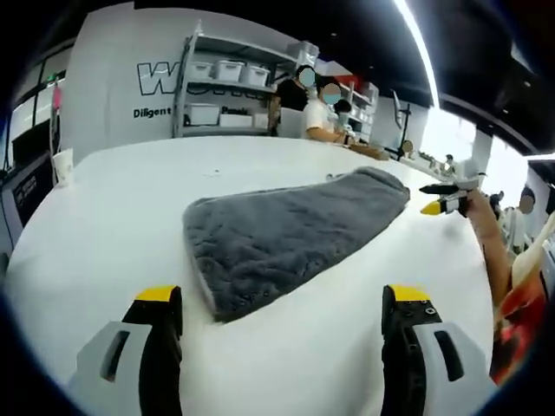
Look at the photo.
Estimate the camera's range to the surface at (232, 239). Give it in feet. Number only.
0.6
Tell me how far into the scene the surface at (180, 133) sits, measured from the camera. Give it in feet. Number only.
5.4
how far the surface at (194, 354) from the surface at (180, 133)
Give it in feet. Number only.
6.8
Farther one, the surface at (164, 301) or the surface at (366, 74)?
surface at (366, 74)
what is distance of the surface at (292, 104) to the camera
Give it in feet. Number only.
6.1
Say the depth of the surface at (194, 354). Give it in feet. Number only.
0.3
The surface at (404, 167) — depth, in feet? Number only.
4.1
